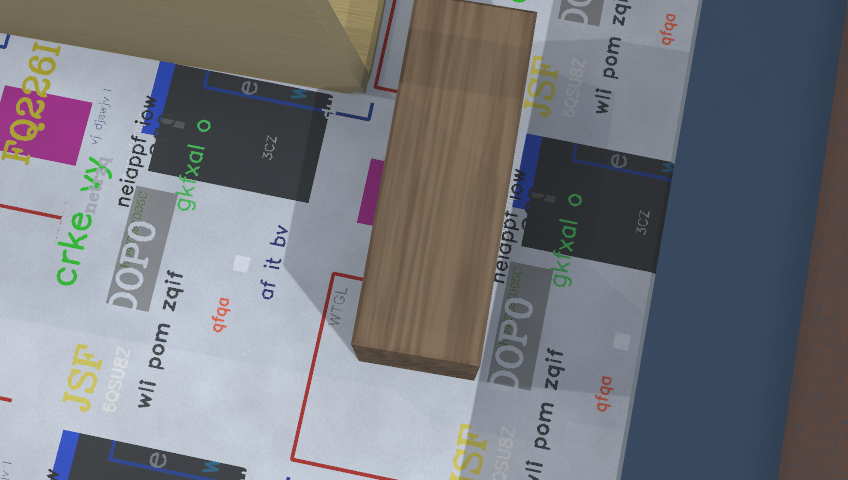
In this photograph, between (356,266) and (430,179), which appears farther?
(356,266)

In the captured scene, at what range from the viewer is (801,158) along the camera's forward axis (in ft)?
4.061

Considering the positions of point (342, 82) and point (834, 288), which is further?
point (834, 288)

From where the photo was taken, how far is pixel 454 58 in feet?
1.520

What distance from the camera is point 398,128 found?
0.458m

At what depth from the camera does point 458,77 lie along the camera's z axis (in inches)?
18.18

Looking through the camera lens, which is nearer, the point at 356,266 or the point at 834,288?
the point at 356,266

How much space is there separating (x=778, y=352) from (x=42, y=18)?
35.53 inches

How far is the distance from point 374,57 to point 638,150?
115 millimetres

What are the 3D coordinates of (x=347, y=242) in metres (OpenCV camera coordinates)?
(-0.031, 0.001, 0.508)

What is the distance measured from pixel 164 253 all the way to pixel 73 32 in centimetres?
9.3

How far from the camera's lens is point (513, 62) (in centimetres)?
46.3

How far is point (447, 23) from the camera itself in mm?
466

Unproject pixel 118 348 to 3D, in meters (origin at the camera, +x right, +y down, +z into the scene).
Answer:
(-0.121, 0.043, 0.499)

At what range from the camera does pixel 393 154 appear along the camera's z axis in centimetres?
45.6

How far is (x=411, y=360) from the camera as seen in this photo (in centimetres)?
46.1

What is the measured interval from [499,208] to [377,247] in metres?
0.046

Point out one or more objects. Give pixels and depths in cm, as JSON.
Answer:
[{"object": "block", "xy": [444, 188], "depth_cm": 45.3}]
